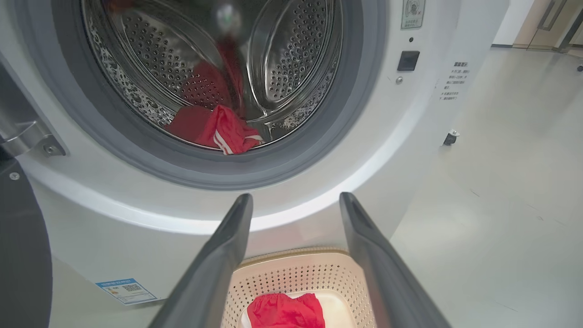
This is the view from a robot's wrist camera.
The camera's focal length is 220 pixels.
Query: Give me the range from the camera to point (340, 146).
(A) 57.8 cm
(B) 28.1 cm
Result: B
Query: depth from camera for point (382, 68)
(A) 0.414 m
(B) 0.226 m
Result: B
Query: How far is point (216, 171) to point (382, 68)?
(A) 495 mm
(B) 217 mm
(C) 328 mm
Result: B
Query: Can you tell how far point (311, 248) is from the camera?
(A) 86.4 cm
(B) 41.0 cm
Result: B
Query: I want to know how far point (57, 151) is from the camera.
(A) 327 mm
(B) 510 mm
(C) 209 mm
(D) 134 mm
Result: C
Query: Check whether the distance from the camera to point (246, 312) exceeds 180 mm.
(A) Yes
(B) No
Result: A
